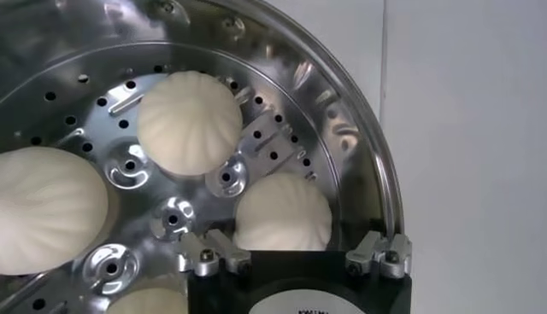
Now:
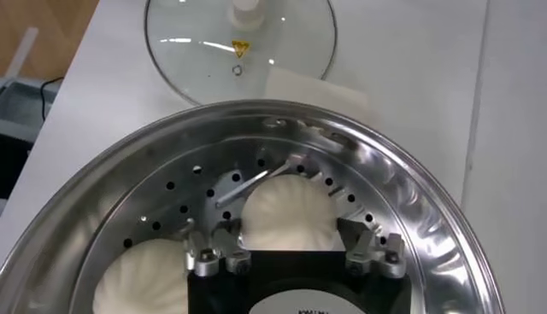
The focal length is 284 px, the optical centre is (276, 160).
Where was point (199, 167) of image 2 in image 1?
[86, 76]
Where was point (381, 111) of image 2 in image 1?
hidden
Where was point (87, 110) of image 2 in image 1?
out of view
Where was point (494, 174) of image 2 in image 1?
[405, 101]
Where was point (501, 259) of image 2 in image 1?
[417, 176]
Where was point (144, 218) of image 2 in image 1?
[19, 133]
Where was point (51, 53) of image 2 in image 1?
out of view
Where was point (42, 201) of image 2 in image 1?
out of view
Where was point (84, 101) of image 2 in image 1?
out of view
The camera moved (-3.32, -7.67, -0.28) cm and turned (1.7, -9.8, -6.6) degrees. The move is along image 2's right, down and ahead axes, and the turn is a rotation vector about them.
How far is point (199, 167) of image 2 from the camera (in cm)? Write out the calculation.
Same point in image 1: (86, 76)
Lens distortion: small
With the camera's turn undone = (86, 76) rotated by (-1.7, 9.8, 6.6) degrees = (160, 75)
Disparity in y = 75 − 167 = -92 px
Pixels from centre = 75 − 160 = -85 px
Depth = (focal length × move down − pixels from centre × move ahead) ÷ disparity = (284 × (-7.67) − (-85) × (-0.28)) ÷ (-92) = (-2178.28 − 23.8) ÷ (-92) = -2202.08 ÷ (-92) = 23.9 cm
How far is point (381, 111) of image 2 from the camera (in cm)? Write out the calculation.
Same point in image 1: hidden, so can't triangulate
Depth by eye ≈ 43.0 cm
